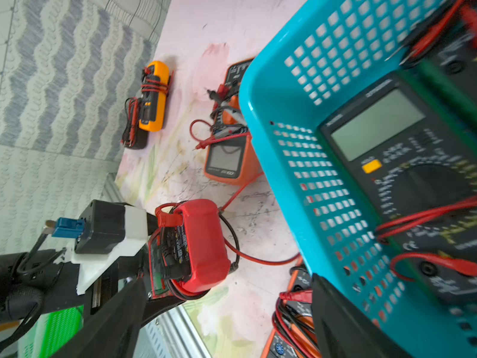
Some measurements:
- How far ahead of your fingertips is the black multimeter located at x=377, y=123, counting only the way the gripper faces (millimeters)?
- approximately 123 millimeters
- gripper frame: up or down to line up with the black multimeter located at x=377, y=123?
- up
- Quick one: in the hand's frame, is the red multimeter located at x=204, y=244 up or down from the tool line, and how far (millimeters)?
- down: 45 millimeters
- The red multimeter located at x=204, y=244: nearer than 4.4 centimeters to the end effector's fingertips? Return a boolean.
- false
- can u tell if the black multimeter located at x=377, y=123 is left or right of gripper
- right
